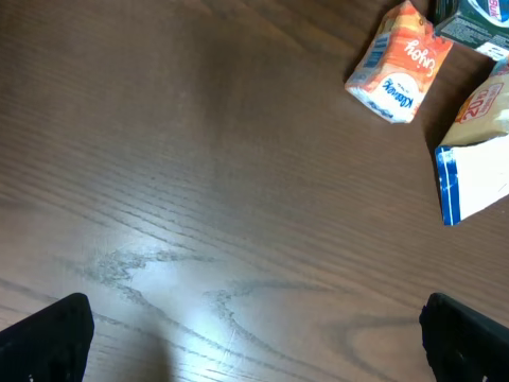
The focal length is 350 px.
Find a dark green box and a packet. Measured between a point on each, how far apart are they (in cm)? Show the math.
Dark green box: at (483, 24), depth ≈ 23.8 cm
Packet: at (391, 79), depth ≈ 24.4 cm
Offset across the image ≈ 7.2 cm
Depth offset = 24.4 − 23.8 = 0.6 cm
Total distance = √(offset across the image² + depth offset²) = √(7.2² + 0.6²) = 7.2 cm
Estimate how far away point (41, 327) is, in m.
0.074
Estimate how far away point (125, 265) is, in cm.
27.9
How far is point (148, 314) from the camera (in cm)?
28.8
